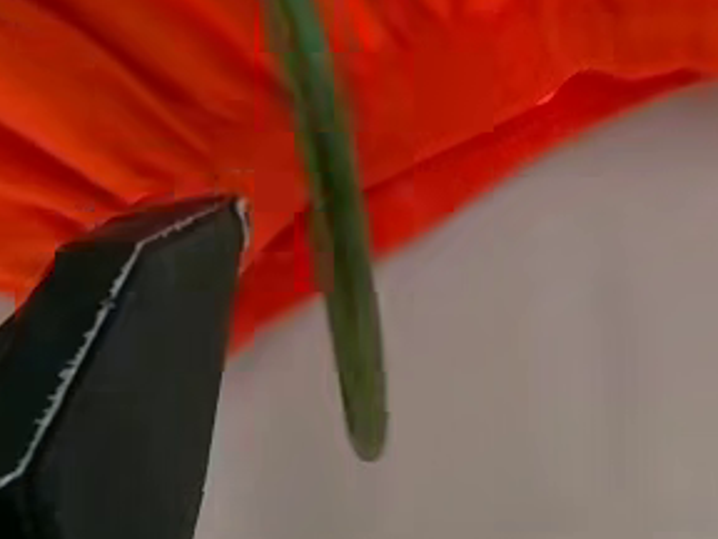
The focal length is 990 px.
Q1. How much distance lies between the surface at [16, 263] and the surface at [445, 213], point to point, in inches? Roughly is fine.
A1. 4

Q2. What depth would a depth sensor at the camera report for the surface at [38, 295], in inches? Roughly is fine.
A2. 3

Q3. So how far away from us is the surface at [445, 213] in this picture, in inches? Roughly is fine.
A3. 11

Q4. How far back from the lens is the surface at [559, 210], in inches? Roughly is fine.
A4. 11

